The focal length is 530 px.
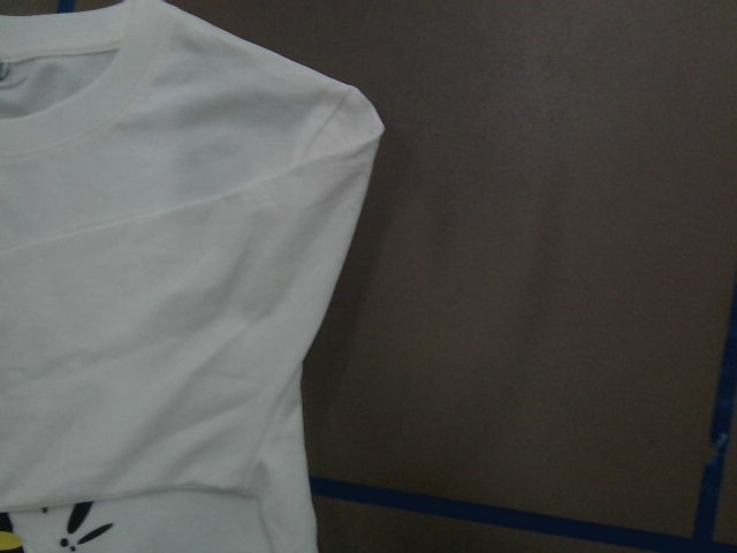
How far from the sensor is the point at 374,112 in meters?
0.287

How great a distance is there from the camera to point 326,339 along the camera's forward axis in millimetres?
294

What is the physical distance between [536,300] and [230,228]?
0.172 metres

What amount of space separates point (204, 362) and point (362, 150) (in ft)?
0.476

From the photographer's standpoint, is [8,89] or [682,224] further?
[8,89]

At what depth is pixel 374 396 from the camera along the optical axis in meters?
0.292

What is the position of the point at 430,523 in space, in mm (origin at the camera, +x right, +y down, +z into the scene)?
(32, 135, 288)

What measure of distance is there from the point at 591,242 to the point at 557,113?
7.2 centimetres

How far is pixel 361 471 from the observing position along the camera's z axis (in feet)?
0.955

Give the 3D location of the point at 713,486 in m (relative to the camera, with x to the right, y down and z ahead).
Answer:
(0.182, 0.112, 0.280)

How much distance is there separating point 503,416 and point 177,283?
193 mm

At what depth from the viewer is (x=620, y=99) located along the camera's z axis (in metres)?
0.286

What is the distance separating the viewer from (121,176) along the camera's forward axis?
0.303 metres

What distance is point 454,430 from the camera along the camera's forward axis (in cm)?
28.9

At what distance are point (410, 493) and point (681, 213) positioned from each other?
0.208 metres

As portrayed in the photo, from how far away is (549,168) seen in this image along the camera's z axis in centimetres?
28.8

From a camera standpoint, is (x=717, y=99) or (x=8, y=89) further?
(x=8, y=89)

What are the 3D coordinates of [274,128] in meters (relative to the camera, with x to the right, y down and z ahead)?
(-0.053, -0.082, 0.298)

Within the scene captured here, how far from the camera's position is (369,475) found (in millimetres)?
291

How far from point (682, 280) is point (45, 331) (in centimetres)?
34.8
